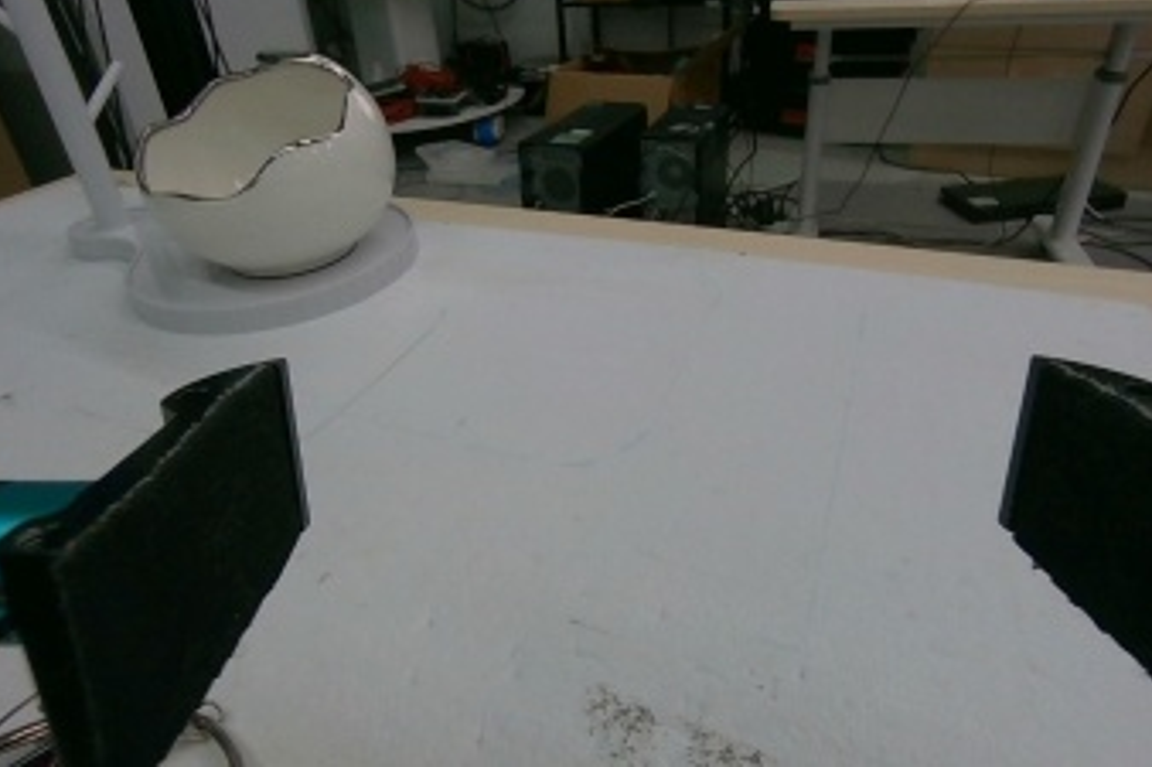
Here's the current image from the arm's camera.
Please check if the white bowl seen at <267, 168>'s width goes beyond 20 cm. No
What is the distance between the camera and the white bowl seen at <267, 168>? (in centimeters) 35.6 cm
